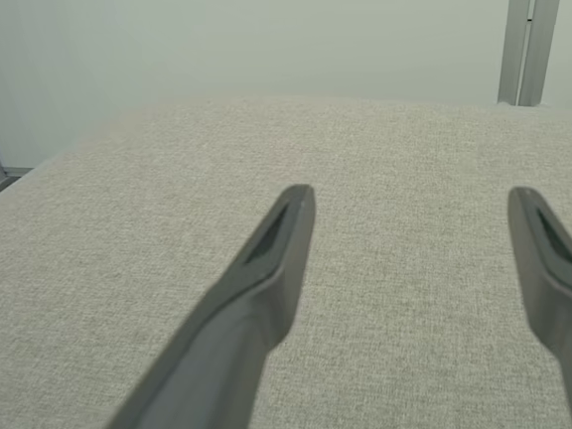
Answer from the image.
more distant: point (100, 333) or point (169, 379): point (100, 333)
sensor-to-point (334, 230) distance: 0.314 m
range point (169, 379) to point (20, 287): 0.289 m
point (20, 287) z-depth: 0.325 m
distance from point (398, 422) to point (334, 230): 0.131 m
deeper of point (398, 422) and point (410, 123): point (410, 123)
point (334, 334) depth (from camera): 0.253 m
point (334, 334) / point (410, 123) distance: 0.250 m
